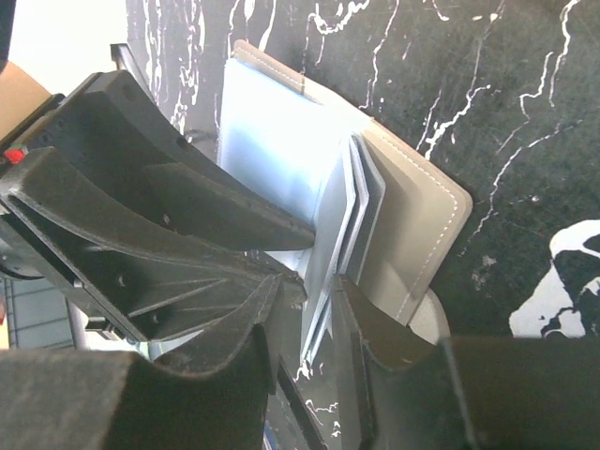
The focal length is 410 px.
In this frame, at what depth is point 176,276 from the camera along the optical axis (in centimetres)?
18.1

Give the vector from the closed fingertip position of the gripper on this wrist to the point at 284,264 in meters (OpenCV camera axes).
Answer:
(-0.011, 0.002, 0.079)

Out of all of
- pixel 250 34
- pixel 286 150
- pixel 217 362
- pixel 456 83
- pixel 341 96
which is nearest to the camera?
pixel 217 362

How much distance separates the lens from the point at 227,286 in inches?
7.17

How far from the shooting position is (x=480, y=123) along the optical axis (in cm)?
12.3

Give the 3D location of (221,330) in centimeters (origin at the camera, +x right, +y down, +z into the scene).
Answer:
(-1.7, 2.4, 9.1)

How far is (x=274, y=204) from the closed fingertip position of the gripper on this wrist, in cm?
6.5

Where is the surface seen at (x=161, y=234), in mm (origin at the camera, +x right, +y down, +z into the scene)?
(-55, 4, 164)

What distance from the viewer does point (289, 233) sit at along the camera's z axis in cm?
20.4

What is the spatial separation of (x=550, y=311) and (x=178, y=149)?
163mm

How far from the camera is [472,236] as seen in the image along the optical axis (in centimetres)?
13.2

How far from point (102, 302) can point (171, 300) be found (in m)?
0.028

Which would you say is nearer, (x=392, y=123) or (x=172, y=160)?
(x=392, y=123)

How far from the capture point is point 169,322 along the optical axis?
0.198 meters

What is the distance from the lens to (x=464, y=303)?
0.139 meters

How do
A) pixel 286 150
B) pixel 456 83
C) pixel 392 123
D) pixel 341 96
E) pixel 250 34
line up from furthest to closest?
pixel 250 34 → pixel 286 150 → pixel 341 96 → pixel 392 123 → pixel 456 83

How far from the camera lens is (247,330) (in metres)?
0.092

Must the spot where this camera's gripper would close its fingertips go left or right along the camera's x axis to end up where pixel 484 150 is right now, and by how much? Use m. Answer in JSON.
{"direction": "right", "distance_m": 0.054}

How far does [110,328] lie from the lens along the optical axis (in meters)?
0.189

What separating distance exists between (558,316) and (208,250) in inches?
5.01

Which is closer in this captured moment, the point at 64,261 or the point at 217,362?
the point at 217,362

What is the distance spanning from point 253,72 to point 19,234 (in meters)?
0.125

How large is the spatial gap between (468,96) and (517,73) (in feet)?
0.054

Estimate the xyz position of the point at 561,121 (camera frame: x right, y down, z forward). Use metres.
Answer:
(0.068, -0.027, 0.103)

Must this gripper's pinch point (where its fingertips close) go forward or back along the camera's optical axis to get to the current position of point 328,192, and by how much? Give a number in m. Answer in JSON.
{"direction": "forward", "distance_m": 0.032}

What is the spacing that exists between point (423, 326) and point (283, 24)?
0.530 ft

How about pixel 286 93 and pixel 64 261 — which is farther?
pixel 286 93
